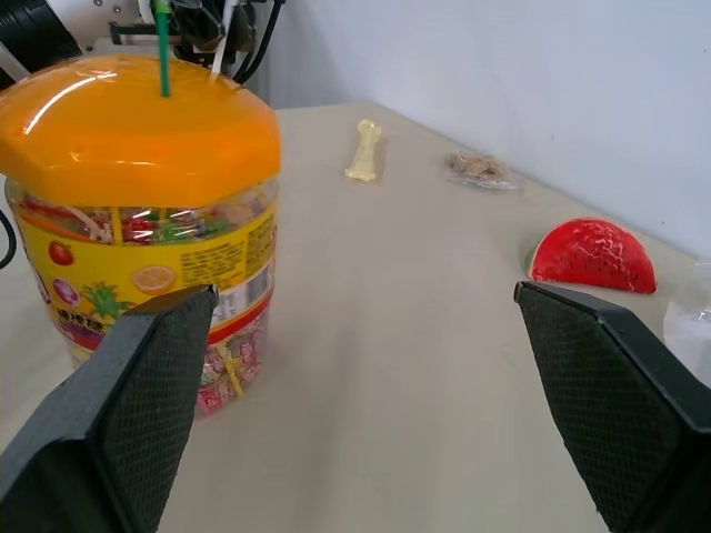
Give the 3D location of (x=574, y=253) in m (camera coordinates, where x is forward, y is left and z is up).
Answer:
(0.482, -0.251, 0.011)

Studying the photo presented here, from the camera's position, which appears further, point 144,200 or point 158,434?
point 144,200

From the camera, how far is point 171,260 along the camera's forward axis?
0.202 metres

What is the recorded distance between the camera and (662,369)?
0.063 m

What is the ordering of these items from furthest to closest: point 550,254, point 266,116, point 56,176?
point 550,254 > point 266,116 > point 56,176

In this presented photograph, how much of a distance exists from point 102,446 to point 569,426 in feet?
0.249

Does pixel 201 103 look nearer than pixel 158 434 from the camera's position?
No

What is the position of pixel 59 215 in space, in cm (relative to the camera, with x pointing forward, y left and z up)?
(18.5, 12.4, 2.1)

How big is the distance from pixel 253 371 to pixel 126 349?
25.0cm

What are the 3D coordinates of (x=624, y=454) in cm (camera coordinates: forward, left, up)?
(6.5, -4.2, -2.9)

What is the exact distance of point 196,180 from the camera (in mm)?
183

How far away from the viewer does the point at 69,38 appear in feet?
0.940

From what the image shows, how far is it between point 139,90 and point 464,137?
2.276 feet

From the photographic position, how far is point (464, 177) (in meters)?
0.658

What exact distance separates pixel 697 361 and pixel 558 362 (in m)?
0.366

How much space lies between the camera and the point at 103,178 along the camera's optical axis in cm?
16.8

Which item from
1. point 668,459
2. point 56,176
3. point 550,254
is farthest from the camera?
point 550,254

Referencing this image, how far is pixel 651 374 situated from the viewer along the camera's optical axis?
0.062 meters

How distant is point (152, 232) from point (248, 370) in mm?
138

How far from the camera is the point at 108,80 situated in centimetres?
19.7

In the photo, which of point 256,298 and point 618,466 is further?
point 256,298

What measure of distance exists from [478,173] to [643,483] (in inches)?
25.09

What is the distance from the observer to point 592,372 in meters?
0.073
